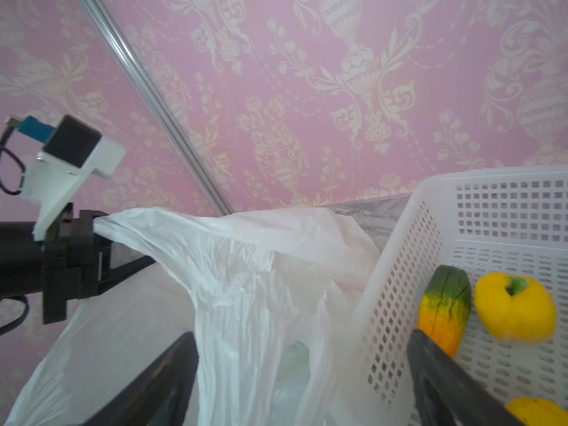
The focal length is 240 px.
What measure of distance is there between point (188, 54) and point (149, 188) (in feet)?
1.204

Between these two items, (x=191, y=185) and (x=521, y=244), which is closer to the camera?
(x=521, y=244)

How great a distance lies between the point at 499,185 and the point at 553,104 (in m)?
0.209

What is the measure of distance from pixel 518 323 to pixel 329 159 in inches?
18.48

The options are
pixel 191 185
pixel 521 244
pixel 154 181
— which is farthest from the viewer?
pixel 191 185

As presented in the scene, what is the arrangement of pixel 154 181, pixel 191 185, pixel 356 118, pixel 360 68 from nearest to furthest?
pixel 360 68
pixel 356 118
pixel 154 181
pixel 191 185

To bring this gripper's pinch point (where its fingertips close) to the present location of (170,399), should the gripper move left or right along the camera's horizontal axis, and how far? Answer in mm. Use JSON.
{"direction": "left", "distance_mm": 43}

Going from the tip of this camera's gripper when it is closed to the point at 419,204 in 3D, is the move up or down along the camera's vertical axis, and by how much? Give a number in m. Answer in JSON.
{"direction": "up", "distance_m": 0.060}

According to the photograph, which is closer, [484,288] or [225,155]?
[484,288]

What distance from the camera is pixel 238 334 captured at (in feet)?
0.558

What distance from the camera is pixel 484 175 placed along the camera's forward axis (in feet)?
1.030

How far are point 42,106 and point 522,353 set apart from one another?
0.938m

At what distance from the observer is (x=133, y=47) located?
2.295ft

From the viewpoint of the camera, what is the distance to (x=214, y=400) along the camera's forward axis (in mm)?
142

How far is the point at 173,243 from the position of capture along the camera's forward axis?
0.225 metres

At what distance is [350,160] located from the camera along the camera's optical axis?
23.12 inches

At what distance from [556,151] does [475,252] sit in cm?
25.9

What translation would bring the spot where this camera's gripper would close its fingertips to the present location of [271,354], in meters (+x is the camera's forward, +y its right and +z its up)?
(0.066, -0.013, -0.039)

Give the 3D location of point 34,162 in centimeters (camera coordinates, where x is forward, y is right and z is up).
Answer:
(20.1, -19.4, 3.8)

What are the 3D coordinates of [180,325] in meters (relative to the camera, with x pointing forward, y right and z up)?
(0.331, -0.135, -0.139)

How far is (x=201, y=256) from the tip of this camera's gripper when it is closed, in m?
0.154

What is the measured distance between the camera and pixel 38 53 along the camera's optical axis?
0.580m

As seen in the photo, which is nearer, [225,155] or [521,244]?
[521,244]

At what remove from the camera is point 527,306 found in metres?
0.218

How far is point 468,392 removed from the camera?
61mm

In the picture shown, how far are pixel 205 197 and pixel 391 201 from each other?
633 millimetres

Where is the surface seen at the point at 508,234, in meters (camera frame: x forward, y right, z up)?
(0.319, 0.320, -0.028)
